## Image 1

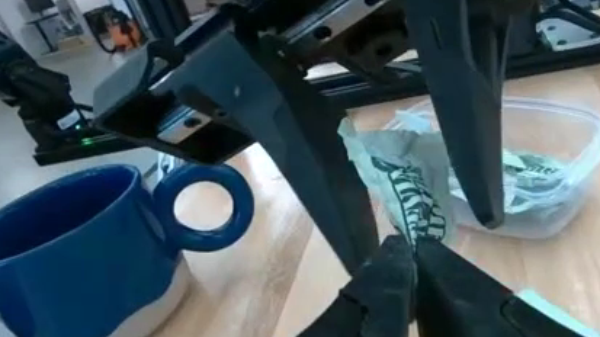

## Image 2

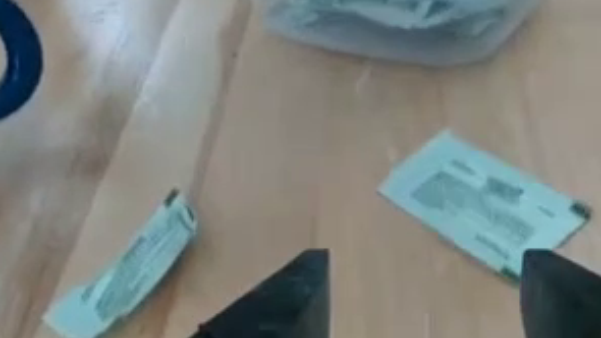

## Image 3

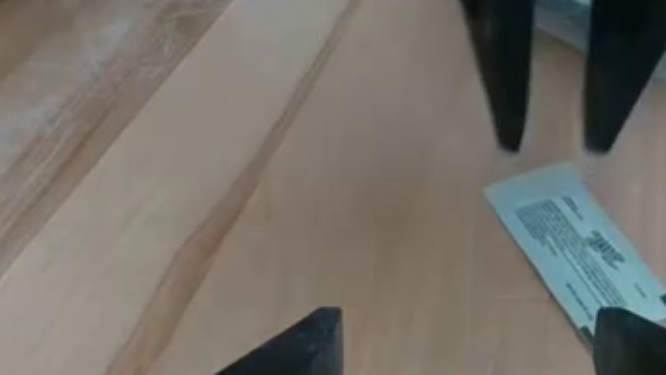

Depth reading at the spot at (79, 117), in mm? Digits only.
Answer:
211
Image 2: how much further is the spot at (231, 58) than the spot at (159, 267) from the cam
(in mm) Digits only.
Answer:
98
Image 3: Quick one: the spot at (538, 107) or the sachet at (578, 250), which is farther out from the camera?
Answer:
spot at (538, 107)
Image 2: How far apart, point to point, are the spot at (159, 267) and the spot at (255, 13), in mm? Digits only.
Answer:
169
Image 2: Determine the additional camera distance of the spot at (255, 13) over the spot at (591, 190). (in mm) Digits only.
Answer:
148
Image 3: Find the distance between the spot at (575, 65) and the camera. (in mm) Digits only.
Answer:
249
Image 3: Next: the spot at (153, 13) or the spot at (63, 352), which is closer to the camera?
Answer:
spot at (63, 352)
